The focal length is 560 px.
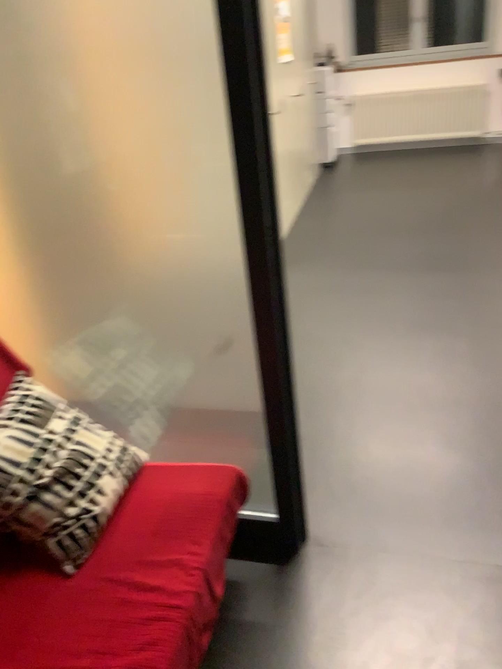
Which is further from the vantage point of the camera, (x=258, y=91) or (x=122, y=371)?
(x=122, y=371)

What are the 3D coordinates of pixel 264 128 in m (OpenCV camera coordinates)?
(0.03, -0.43, 1.21)

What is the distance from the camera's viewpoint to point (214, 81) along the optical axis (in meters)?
1.23

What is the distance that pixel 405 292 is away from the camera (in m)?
3.36

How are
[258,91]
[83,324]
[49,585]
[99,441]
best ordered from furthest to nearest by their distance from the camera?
[83,324]
[99,441]
[49,585]
[258,91]

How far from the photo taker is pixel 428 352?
108 inches

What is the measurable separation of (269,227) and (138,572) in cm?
87

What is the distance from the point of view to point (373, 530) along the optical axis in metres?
1.82

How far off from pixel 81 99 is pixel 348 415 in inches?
63.4

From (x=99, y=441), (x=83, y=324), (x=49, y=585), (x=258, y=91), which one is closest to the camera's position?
(x=258, y=91)

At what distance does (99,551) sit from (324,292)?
7.78ft

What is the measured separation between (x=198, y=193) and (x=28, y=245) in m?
0.55

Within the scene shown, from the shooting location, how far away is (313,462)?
2100 mm

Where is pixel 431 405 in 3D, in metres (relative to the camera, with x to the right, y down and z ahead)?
(0.77, 0.33, 2.37)

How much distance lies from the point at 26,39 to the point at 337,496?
1.66 metres

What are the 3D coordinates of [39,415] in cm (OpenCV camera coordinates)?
(-57, 24, 151)

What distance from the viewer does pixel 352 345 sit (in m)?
2.88

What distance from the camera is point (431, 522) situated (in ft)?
5.96

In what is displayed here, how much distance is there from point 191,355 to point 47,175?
63 centimetres

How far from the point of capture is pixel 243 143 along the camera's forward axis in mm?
1251

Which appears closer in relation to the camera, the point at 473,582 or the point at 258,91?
the point at 258,91

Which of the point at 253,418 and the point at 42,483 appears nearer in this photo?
the point at 42,483

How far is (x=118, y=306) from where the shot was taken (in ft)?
5.27
